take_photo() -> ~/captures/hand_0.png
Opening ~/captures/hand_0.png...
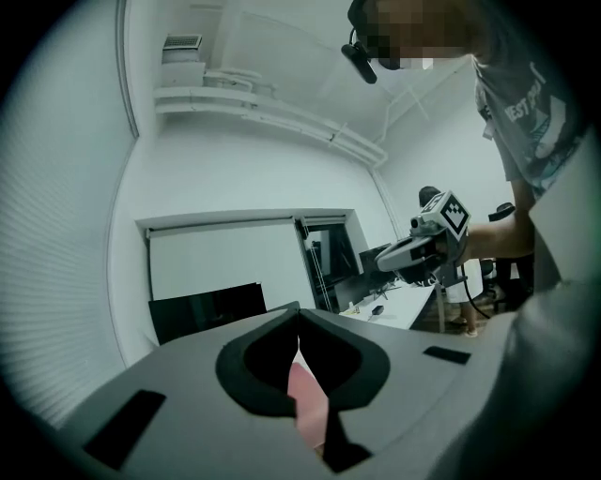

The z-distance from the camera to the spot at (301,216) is 1.54 m.
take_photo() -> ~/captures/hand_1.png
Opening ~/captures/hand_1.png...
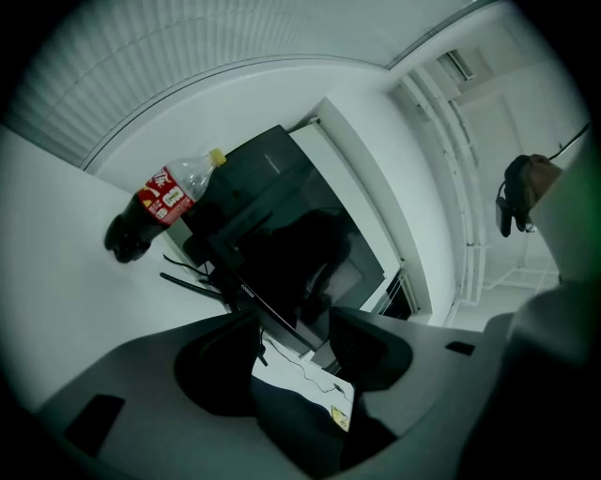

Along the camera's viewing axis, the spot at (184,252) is 0.38 m out.
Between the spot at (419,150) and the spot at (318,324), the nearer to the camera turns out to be the spot at (318,324).
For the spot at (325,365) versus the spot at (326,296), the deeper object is the spot at (325,365).
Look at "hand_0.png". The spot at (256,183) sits 1.24 m from the camera.
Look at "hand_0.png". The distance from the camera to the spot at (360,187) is 2.12 m.
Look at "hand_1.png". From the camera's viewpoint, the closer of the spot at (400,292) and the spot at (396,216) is the spot at (396,216).
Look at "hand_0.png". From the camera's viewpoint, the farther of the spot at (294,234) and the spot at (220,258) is the spot at (294,234).
